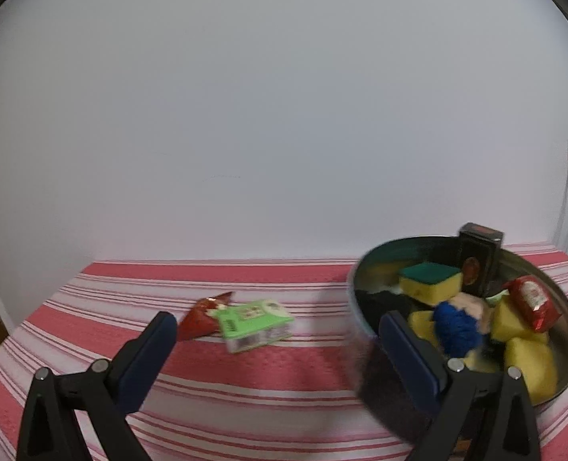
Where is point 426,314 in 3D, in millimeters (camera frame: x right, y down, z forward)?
(126, 72, 179)

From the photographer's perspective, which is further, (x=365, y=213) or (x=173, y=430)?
(x=365, y=213)

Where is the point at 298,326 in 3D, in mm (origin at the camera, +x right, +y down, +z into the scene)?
(15, 103, 249)

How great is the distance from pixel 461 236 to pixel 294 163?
25.1 centimetres

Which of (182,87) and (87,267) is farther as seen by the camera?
(87,267)

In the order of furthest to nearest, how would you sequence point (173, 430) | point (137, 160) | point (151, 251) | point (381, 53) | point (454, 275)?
point (151, 251)
point (137, 160)
point (381, 53)
point (454, 275)
point (173, 430)

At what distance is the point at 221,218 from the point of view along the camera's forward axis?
39.1 cm

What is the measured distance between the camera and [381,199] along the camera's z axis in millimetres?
371

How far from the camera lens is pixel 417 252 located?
292 mm

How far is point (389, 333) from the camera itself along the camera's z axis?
9.1cm

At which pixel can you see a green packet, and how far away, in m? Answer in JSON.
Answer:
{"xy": [255, 324], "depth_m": 0.219}

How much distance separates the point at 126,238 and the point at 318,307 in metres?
0.38

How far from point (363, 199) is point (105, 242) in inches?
19.97

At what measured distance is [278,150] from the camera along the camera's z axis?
350mm

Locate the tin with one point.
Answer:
[564,322]

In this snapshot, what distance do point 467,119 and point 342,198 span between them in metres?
0.28

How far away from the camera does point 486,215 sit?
0.37 metres

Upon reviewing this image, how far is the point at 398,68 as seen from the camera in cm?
28.8

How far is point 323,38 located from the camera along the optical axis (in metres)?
0.28
